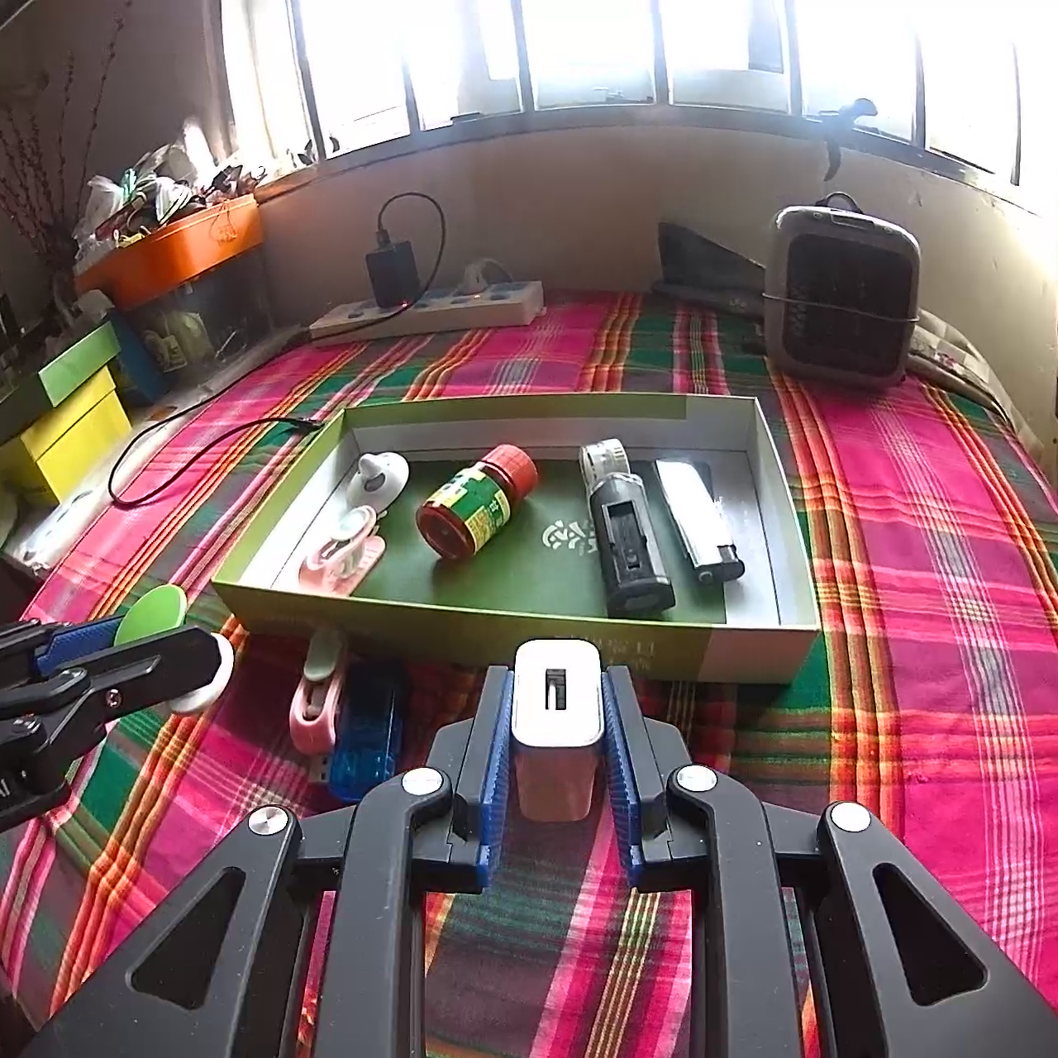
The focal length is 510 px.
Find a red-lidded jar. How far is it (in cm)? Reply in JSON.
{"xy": [477, 505], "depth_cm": 21.3}
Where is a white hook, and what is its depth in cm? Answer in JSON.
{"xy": [379, 478], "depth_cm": 24.7}
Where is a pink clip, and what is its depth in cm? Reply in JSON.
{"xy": [345, 550], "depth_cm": 21.1}
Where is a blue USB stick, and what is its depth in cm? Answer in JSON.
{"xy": [367, 736], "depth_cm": 15.8}
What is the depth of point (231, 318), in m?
0.523
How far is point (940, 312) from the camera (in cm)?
38.7
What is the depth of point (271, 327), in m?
0.598
